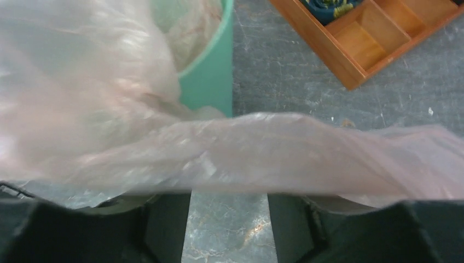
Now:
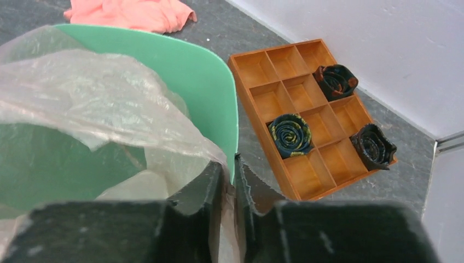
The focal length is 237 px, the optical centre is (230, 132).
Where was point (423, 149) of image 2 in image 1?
out of view
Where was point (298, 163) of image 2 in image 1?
[347, 34]
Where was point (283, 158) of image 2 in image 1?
[325, 23]
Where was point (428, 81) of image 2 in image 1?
out of view
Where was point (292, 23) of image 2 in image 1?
out of view
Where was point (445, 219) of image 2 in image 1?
out of view
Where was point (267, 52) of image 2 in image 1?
out of view
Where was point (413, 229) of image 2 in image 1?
on the gripper
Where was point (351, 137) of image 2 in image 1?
out of view
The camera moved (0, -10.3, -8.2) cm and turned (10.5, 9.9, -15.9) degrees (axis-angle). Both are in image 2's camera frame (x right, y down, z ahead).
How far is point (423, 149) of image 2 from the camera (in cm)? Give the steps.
Match in image 1: out of view, so can't triangulate
Depth ≈ 59.3 cm
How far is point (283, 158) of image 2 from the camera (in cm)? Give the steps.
Match in image 1: (325, 23)
Lens distortion: small
Without the rotation = (325, 23) rotated by (-10.5, -9.9, 15.9) degrees = (294, 97)
Parallax in y = 97 - 158 = -61 px
Pixels from centre = 97 - 132 = -35 px
Depth = (focal length * move down - pixels from centre * move ahead) / parallax = (237 * (-10.3) - (-35) * (-8.2)) / (-61) = (-2441.1 - 287) / (-61) = -2728.1 / (-61) = 44.7 cm
